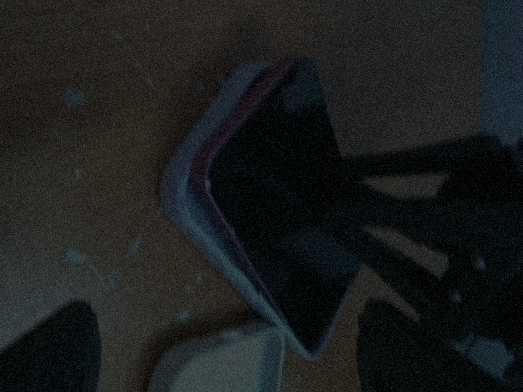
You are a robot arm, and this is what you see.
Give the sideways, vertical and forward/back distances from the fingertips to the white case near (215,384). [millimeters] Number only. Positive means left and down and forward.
5, 85, 54
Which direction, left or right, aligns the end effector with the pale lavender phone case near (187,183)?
left
